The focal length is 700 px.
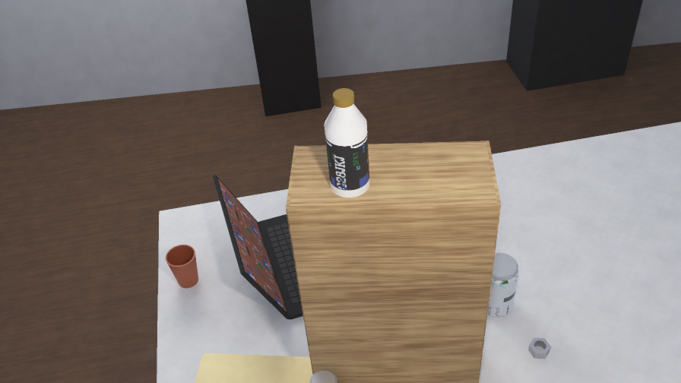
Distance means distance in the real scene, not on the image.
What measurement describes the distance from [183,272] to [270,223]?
0.921ft

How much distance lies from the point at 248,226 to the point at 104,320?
4.410 ft

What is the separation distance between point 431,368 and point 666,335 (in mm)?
555

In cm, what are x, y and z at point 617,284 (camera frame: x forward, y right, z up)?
(161.3, 64.1, -21.6)

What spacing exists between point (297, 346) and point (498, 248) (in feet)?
1.821

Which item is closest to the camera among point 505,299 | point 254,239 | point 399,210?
point 399,210

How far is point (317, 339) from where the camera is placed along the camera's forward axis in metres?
1.287

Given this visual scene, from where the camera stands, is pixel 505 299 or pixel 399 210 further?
pixel 505 299

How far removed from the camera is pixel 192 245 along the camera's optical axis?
1.794m

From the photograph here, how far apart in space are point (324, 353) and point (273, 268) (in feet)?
1.390

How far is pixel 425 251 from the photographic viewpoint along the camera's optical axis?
1.115 metres

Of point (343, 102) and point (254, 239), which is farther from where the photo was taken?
point (254, 239)

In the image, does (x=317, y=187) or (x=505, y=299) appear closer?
(x=317, y=187)

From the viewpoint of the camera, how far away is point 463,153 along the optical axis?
1138 millimetres

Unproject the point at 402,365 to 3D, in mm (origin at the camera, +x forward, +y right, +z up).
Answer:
(1334, 119, -334)

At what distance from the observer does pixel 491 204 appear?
104.5 centimetres

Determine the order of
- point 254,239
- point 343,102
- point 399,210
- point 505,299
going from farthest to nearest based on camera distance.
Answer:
point 254,239 → point 505,299 → point 399,210 → point 343,102

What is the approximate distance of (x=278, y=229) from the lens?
5.908 feet

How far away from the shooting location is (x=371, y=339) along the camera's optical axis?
128.1cm

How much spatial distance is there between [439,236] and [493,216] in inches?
3.57

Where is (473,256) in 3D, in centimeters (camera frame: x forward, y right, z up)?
(111.9, 21.4, -10.4)

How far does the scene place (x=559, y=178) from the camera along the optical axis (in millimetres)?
1894

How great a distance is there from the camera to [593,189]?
185.2 cm
